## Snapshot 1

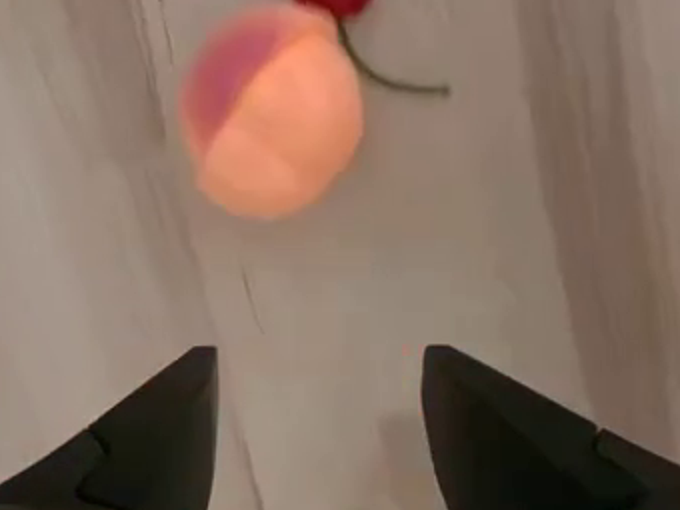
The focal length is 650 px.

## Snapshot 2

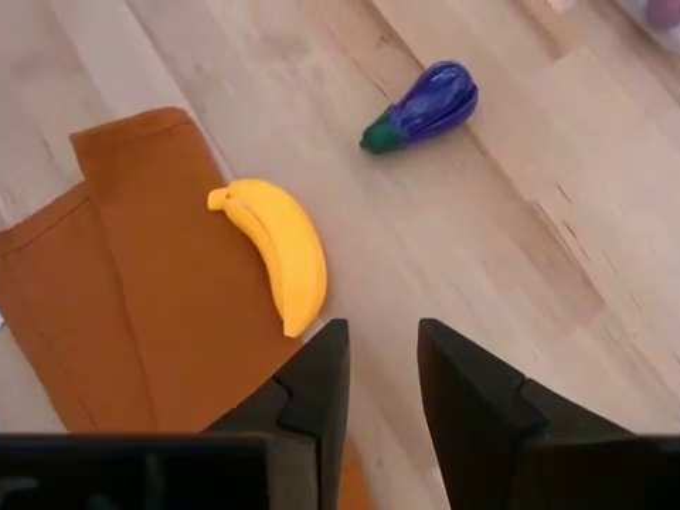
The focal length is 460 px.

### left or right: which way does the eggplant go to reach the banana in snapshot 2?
left

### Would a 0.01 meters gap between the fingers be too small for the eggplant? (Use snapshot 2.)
yep

